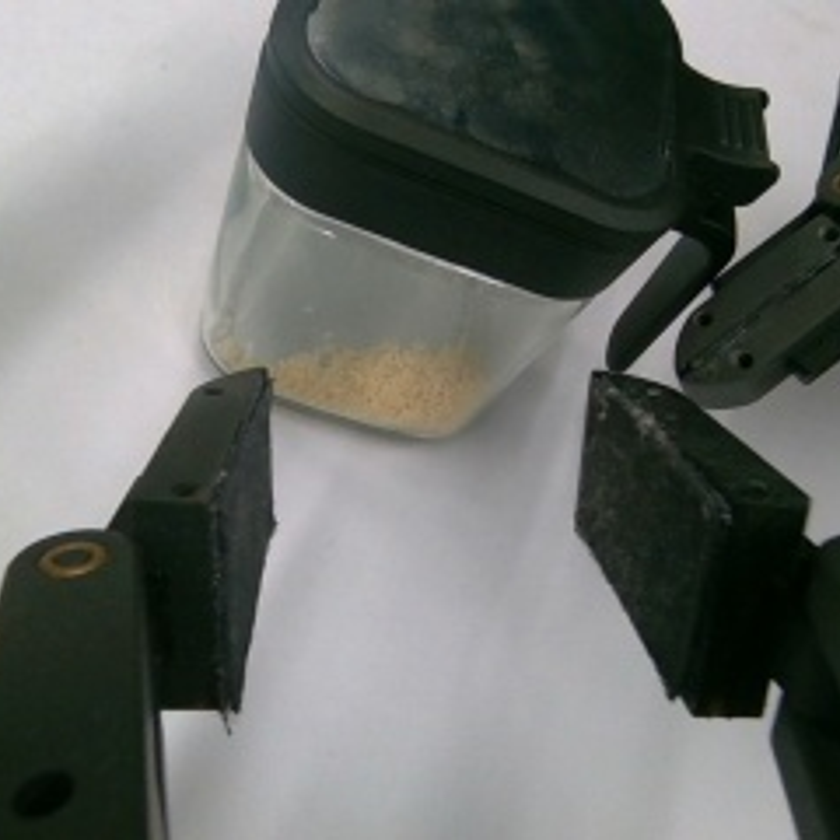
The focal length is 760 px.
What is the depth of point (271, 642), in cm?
16.1
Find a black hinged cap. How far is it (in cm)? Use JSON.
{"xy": [505, 131], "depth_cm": 12.2}
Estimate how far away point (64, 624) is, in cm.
6.3
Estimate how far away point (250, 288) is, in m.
0.16
